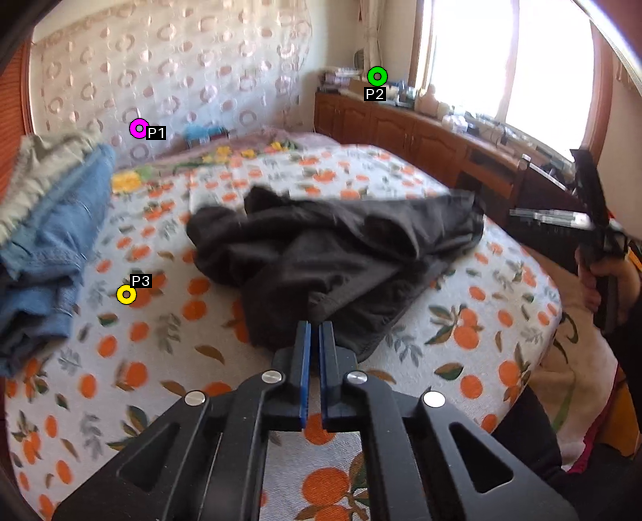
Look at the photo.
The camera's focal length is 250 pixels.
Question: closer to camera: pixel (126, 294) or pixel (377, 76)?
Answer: Pixel (126, 294).

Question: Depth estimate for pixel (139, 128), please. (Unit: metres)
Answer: Around 1.25 meters.

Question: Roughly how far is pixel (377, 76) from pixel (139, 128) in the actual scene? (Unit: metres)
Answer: Around 1.91 meters.

